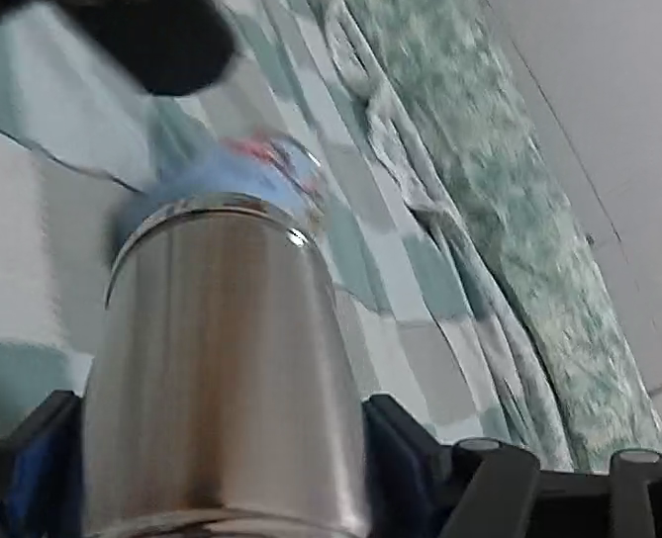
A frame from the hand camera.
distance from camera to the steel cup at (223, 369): 10.3 cm
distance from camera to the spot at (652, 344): 188.8 cm
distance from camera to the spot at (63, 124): 33.5 cm
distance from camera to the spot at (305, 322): 11.6 cm
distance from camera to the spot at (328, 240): 58.0 cm
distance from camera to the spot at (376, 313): 60.4 cm
